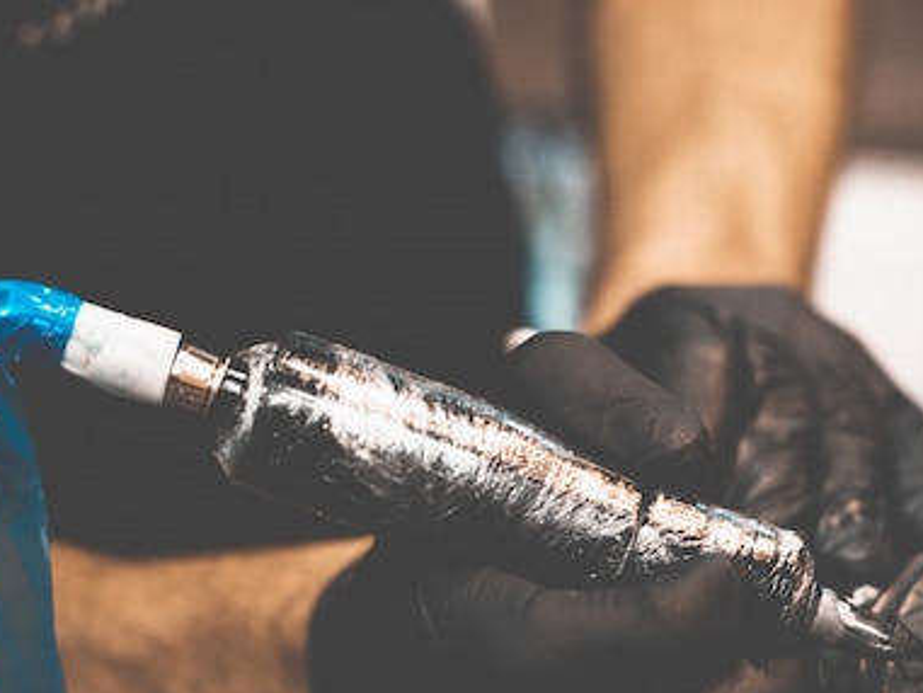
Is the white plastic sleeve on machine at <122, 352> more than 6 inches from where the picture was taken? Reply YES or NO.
YES
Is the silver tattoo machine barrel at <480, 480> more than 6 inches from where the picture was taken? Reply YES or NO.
YES
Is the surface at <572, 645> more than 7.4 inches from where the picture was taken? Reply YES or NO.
YES
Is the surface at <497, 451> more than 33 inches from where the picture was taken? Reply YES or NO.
NO
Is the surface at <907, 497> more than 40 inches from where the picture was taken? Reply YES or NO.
NO
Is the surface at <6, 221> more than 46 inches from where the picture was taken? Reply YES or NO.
NO
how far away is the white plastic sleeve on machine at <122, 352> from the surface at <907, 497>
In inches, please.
Looks like 7.3 inches.
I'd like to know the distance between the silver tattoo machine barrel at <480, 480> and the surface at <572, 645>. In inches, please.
About 1.3 inches.
